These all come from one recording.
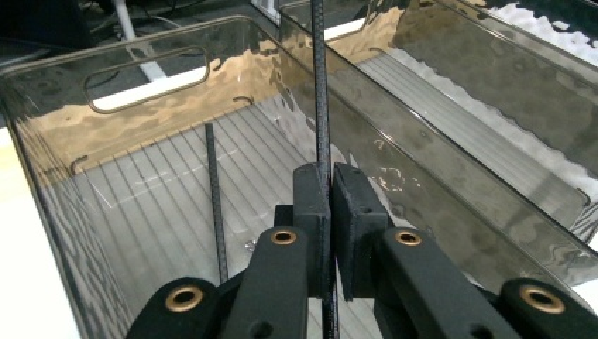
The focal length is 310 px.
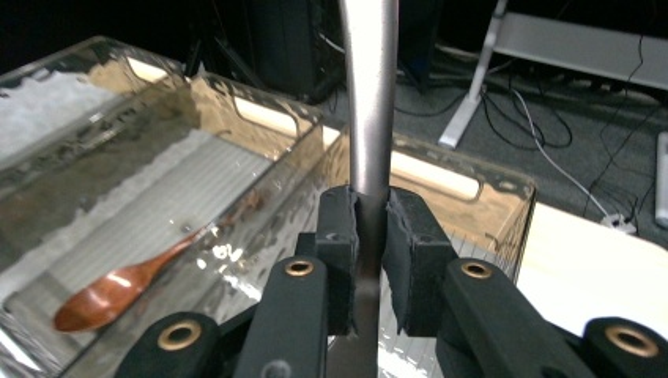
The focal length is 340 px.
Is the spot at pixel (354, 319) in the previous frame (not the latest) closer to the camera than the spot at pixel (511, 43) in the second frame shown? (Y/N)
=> Y.
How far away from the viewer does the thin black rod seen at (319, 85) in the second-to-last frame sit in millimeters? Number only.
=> 115
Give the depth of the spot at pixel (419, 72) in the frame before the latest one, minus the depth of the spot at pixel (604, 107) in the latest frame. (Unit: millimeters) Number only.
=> -1172
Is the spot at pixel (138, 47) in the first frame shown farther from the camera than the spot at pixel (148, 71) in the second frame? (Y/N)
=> N.
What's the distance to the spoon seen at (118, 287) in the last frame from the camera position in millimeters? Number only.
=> 263
